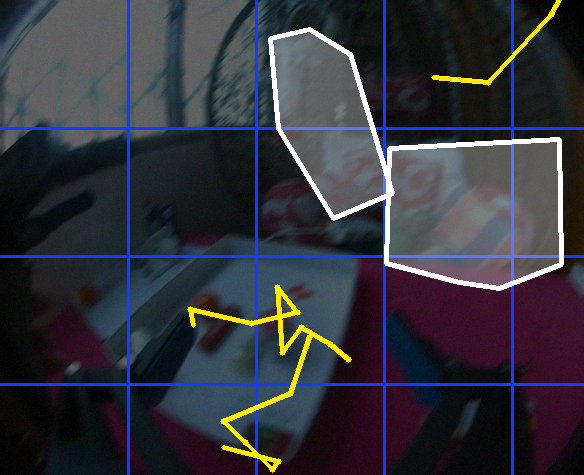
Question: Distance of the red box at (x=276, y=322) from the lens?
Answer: 21.8 centimeters.

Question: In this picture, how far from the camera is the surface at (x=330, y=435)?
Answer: 14.8 centimeters.

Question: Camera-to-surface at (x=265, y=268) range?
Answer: 39.3 centimeters.

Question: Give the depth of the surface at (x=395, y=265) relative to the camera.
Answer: 37.2 centimeters.

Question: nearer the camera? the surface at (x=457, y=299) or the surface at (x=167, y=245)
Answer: The surface at (x=457, y=299).

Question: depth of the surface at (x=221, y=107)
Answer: 47.8 centimeters.

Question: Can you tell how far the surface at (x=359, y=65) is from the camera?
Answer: 67.4 centimeters.

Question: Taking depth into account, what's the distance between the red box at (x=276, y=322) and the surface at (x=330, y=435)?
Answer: 12.8 centimeters.

